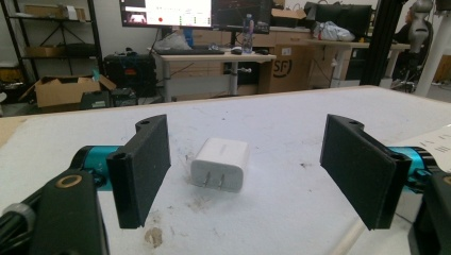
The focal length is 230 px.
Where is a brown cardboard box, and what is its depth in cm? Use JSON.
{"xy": [285, 71], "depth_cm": 270.0}
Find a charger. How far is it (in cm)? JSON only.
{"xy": [219, 162], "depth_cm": 19.9}
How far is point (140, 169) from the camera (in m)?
0.08
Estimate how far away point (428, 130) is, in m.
0.36
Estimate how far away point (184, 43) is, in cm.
171.9
